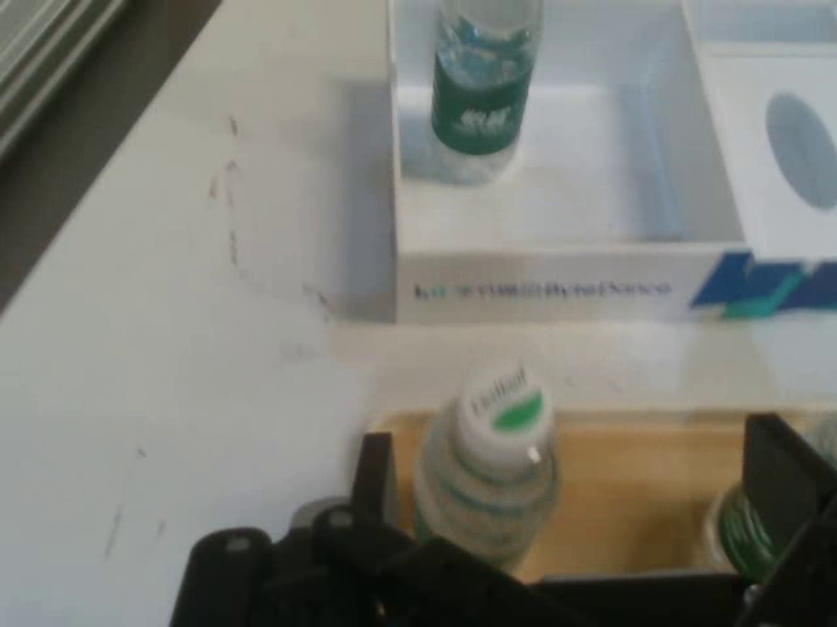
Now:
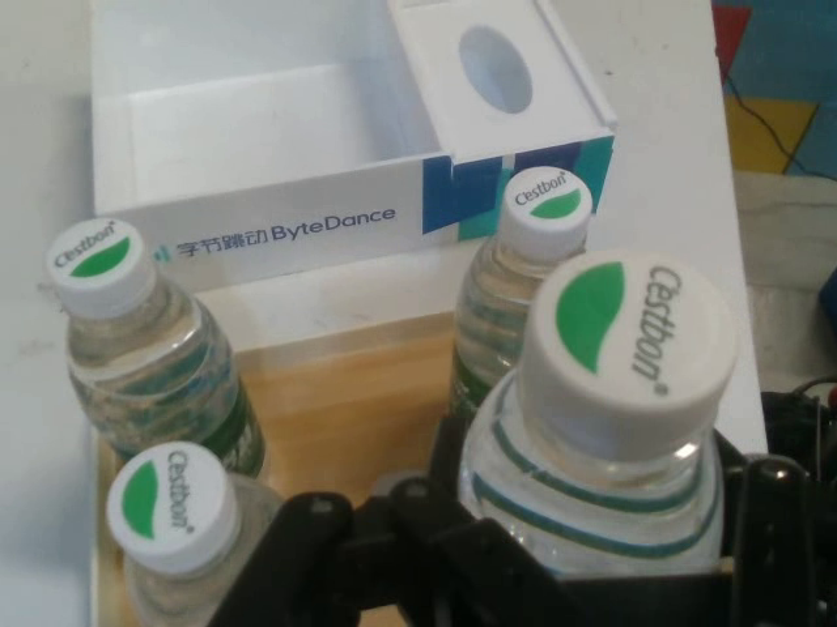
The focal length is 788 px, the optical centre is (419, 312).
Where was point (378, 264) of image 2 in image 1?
[632, 328]
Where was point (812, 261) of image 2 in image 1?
out of view
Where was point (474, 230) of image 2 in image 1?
[739, 311]
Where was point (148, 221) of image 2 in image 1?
[443, 267]
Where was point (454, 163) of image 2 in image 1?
[755, 259]
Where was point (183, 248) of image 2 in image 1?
[460, 289]
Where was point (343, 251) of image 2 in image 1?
[603, 311]
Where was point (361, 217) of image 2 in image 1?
[636, 287]
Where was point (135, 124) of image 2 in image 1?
[401, 125]
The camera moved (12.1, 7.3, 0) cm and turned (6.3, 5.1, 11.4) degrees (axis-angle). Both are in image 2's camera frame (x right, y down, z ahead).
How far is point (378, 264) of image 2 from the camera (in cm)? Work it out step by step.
Match in image 1: (632, 328)
Lens distortion: small
Without the rotation = (632, 328) rotated by (-6.3, -5.1, -11.4) degrees = (567, 378)
Disparity in x = 567 - 378 = 189 px
Pixels from centre = 567 - 419 = 148 px
Depth = (focal length * move right - pixels from centre * move ahead) / disparity = (788 * 12.1 - 148 * 0) / 189 = (9534.8 - 0) / 189 = 9534.8 / 189 = 50.4 cm
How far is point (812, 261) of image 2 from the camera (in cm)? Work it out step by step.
Match in image 1: out of view, so can't triangulate
Depth ~ 124.2 cm
